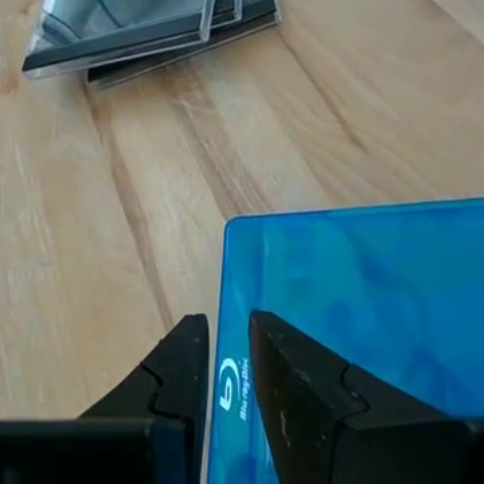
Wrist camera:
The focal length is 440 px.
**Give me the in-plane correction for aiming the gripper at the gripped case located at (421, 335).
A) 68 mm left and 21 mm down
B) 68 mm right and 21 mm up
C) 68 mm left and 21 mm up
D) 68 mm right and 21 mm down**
D)

